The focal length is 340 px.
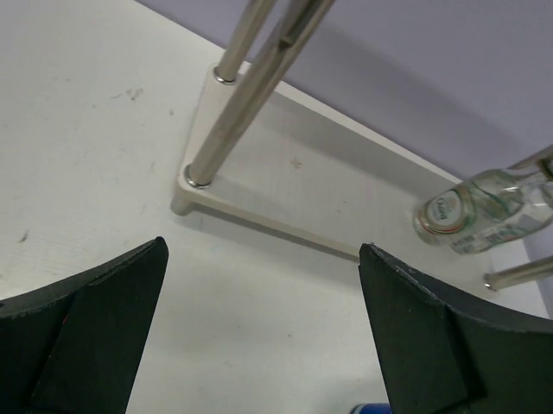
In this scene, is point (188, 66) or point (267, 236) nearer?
point (267, 236)

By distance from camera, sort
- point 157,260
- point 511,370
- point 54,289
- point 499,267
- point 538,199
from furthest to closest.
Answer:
point 499,267
point 538,199
point 157,260
point 54,289
point 511,370

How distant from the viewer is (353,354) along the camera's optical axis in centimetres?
40.9

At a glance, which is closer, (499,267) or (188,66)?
(188,66)

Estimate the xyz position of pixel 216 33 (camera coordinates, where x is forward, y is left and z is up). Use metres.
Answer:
(0.522, 0.091, 0.274)

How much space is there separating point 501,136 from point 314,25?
23.68 inches

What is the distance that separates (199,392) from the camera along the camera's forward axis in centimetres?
30.9

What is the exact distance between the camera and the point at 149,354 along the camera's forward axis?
30.4 centimetres

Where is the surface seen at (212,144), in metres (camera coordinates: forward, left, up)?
(0.286, 0.053, 0.055)

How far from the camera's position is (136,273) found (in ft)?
0.39

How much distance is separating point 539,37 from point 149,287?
2.038 feet

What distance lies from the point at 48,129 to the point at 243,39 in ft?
0.75

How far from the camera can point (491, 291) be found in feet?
1.64

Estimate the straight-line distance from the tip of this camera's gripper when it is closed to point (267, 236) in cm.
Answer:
27.4

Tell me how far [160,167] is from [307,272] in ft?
0.72

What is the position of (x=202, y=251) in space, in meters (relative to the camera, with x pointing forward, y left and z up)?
(0.372, 0.080, -0.046)

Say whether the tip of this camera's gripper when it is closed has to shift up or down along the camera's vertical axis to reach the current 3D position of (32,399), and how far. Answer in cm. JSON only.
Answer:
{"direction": "down", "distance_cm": 2.3}

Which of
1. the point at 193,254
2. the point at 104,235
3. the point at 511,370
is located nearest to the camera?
the point at 511,370

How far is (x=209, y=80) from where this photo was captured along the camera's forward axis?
40.3cm

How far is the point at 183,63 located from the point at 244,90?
0.952ft

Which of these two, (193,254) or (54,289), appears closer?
(54,289)

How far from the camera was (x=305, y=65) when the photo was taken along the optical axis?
553mm

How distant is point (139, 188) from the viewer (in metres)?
0.37

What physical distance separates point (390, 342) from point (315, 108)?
0.53 meters

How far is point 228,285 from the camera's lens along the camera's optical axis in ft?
1.21

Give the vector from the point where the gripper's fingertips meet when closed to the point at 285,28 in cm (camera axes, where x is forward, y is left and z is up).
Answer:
(5.0, -1.2, 12.5)

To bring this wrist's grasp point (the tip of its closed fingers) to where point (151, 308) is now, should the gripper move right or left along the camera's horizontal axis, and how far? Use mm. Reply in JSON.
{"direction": "left", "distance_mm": 43}
